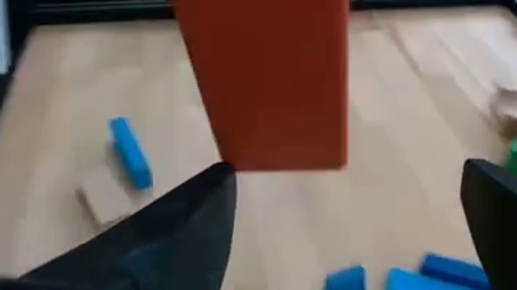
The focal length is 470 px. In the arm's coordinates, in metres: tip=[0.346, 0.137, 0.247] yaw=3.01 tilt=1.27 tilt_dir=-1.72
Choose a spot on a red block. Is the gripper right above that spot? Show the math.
Red block: at (256, 3)
Going straight down, the gripper lands at: (346, 187)
Offset right in the image ≈ -0.020 m
Offset up in the image ≈ -0.002 m
Image right, in the arm's axes = (cos(yaw), sin(yaw)) = (cos(3.01), sin(3.01)) = (-0.991, 0.131)
Image up, in the arm's axes = (-sin(yaw), cos(yaw)) = (-0.131, -0.991)
Move = offset right × image right + offset up × image up = -0.020 × (-0.991, 0.131) + (-0.002) × (-0.131, -0.991) = (0.020, -0.001) m
Goal = tip + move = (0.346, 0.137) + (0.020, -0.001) = (0.366, 0.136) m
Length of the move = √(0.020² + (-0.001)²) = 0.02002 m
Lined up (within 0.02 m)? 0.02002 ≥ 0.02, so no
